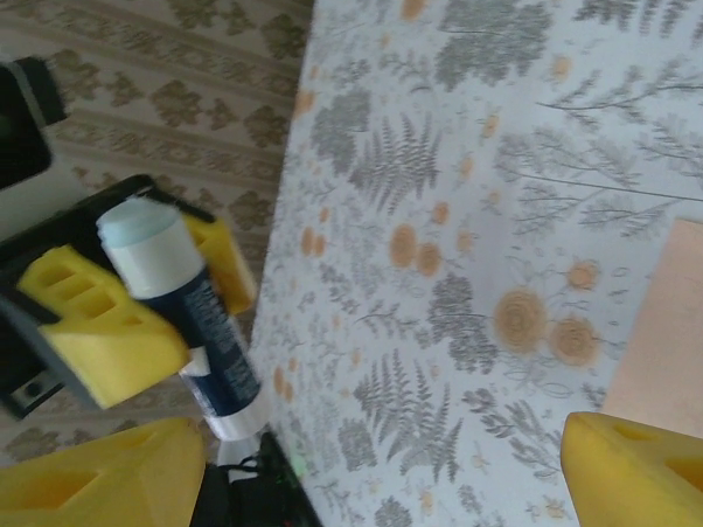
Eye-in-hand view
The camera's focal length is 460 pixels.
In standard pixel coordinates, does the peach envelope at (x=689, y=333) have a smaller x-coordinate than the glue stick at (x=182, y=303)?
No.
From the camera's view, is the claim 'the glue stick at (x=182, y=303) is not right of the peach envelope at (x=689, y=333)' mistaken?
No.
